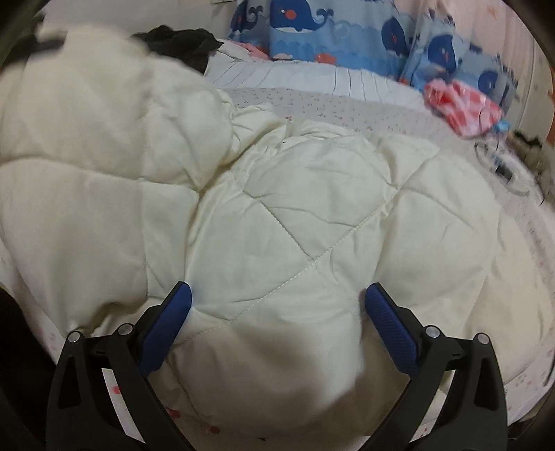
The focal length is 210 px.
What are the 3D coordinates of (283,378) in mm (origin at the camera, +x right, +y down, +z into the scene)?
(3, 74, 84)

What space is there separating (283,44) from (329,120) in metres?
0.725

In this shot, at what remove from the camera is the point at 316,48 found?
2.377 ft

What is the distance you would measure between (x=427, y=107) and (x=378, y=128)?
47.1 centimetres

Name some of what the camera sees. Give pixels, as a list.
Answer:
- red-and-white cloth [461,104]
- cream quilted comforter [295,215]

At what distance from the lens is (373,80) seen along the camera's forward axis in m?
0.618

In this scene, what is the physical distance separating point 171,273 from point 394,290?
13.8cm

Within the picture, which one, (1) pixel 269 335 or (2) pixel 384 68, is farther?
(2) pixel 384 68

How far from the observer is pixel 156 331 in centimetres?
6.6

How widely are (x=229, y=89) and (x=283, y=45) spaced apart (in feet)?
1.592

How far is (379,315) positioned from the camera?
8.9cm

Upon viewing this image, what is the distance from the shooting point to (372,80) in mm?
618

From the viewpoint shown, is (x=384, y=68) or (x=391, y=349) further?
(x=384, y=68)

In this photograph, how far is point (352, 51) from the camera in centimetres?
70.8

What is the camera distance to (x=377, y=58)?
27.84 inches

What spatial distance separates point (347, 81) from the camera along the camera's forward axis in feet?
1.977

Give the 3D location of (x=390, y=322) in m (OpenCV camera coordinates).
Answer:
(0.050, 0.042, 0.077)
